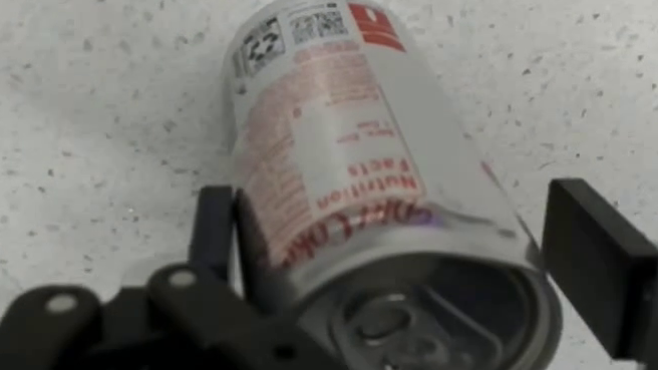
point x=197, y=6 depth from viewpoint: 19.6 cm
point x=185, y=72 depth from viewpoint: 20.8 cm
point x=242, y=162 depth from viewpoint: 16.1 cm
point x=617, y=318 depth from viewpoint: 14.2 cm
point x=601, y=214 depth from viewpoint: 15.1 cm
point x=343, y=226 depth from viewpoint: 13.2 cm
